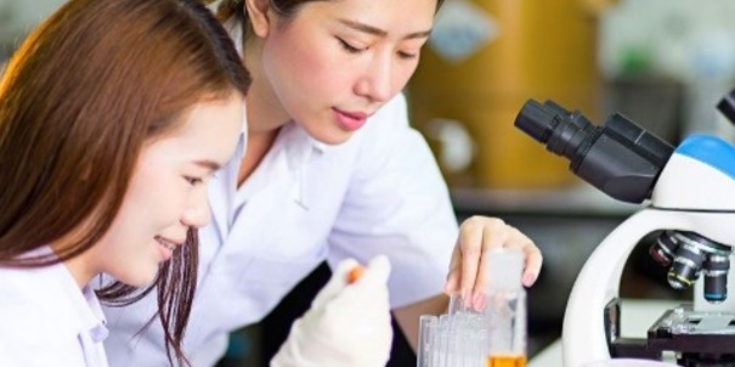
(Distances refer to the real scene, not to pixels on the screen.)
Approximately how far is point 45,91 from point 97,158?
0.24 feet

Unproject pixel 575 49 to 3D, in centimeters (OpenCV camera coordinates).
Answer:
(49, -32, 418)

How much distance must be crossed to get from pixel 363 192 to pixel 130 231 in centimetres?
67

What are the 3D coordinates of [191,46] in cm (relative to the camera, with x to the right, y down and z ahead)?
(-15, -11, 148)

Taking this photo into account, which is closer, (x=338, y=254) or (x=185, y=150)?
(x=185, y=150)

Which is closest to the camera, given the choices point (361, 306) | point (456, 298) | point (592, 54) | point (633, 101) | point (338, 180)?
point (361, 306)

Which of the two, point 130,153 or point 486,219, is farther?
point 486,219

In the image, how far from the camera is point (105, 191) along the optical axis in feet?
4.66

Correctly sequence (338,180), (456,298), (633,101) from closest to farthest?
(456,298)
(338,180)
(633,101)

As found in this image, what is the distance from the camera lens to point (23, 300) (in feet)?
4.65

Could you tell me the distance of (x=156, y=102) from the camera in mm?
1432

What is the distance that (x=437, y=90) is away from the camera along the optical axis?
414 centimetres

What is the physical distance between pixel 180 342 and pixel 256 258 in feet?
0.79

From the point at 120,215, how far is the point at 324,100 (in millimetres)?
394

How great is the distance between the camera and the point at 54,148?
1415 mm

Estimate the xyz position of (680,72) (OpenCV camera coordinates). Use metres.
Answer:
(0.93, -0.33, 5.19)

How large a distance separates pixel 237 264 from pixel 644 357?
0.55m

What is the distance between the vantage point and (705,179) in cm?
155

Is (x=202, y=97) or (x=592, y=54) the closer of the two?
(x=202, y=97)

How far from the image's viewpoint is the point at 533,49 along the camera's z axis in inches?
162

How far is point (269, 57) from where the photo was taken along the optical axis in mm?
1848

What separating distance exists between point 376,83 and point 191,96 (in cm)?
35

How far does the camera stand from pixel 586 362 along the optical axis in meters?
1.59
